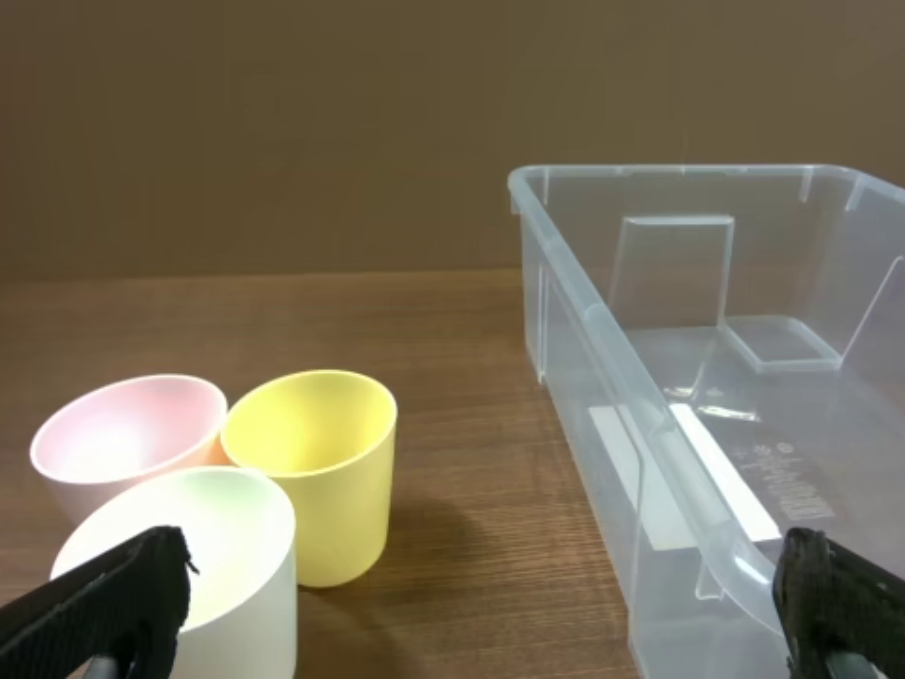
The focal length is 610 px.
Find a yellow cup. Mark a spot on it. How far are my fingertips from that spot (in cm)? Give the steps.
Where the fingertips would meet: pixel (480, 558), depth ≈ 9.5 cm
Yellow cup: pixel (310, 427), depth ≈ 31.4 cm
Ahead = object depth - fingertip depth = 31.4 - 9.5 = 21.9 cm
Right of the fingertips ≈ -8.9 cm
Down from the fingertips ≈ 1.0 cm
Distance = sqrt(ahead^2 + right^2 + down^2) = sqrt(21.9^2 + (-8.9)^2 + 1.0^2) = 23.7 cm
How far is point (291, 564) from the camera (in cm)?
21.2
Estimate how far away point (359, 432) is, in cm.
31.5
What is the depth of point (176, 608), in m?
0.092
